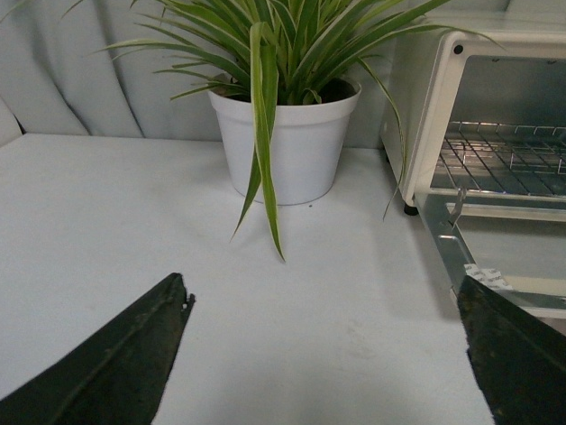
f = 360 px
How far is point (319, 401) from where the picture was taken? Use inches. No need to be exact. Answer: 10 in
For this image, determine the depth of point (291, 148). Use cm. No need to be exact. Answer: 39 cm
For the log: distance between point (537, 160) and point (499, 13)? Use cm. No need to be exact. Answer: 19 cm
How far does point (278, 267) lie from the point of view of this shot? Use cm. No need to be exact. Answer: 36 cm
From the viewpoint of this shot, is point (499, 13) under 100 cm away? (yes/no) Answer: yes
